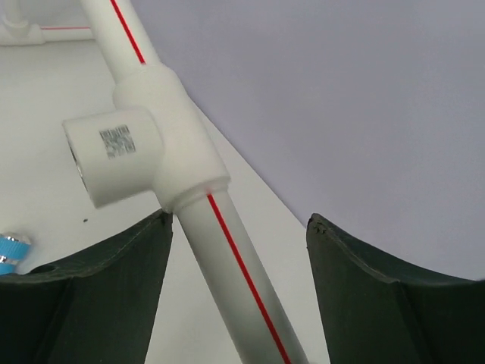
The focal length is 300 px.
is the QR label more right than the gripper fingers
A. Yes
B. No
B. No
Tell me how far into the scene the white pipe near (255,343) sits, measured from the camera.
A. 4.4 cm
B. 7.5 cm
C. 12.8 cm
C. 12.8 cm
Where does the white pipe near (255,343) sit laterally compared with the fingertips?
0.8 cm right
Please estimate how far the QR label lies ahead of the gripper tips along its pointing axis.
0.7 cm
